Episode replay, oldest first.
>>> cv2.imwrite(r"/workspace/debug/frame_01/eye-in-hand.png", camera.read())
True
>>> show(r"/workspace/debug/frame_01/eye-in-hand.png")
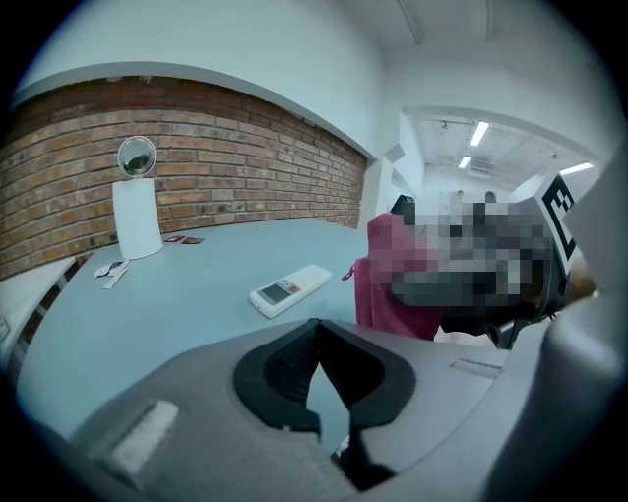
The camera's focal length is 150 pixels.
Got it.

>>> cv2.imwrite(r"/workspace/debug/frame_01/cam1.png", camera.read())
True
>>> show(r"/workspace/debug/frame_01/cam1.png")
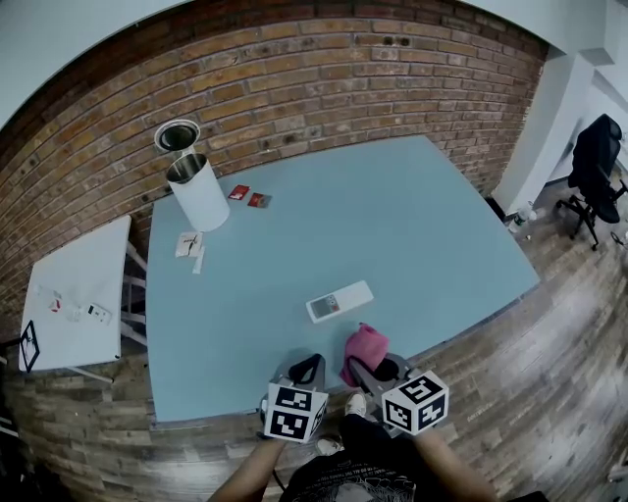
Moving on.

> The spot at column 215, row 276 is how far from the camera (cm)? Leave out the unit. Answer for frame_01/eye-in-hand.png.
27.4
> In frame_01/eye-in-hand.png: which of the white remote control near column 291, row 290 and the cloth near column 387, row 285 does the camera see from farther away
white remote control
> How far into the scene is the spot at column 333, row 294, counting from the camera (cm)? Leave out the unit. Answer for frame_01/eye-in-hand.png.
26.4
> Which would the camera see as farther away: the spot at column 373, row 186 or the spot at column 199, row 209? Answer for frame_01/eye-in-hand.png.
spot at column 373, row 186
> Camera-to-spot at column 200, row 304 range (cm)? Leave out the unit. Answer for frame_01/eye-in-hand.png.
19.9
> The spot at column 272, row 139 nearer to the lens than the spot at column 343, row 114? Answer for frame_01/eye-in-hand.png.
Yes.
